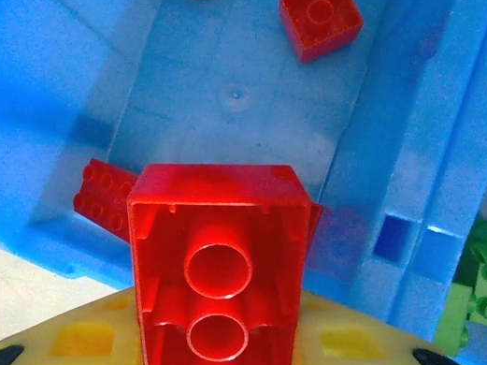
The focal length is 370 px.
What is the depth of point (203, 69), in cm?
21.4
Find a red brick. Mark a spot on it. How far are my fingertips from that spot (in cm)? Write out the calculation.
Where the fingertips would meet: at (217, 306), depth ≈ 9.4 cm
Red brick: at (219, 270), depth ≈ 6.8 cm
Forward = object depth − fingertip depth = 6.8 − 9.4 = -2.6 cm
Right of the fingertips ≈ 0.0 cm
Down from the fingertips ≈ -1.6 cm
Distance = √(forward² + right² + down²) = √((-2.6)² + 0.0² + (-1.6)²) = 3.1 cm
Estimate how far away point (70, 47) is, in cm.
15.9
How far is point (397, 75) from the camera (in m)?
0.126
